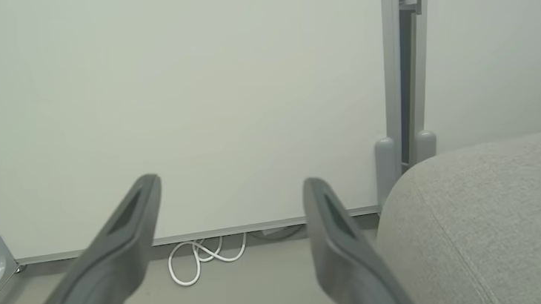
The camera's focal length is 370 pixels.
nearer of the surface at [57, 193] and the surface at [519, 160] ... surface at [519, 160]
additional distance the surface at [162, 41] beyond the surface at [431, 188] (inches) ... 10
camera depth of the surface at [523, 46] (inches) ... 27
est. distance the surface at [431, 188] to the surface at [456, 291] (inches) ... 5
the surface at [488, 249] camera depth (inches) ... 12
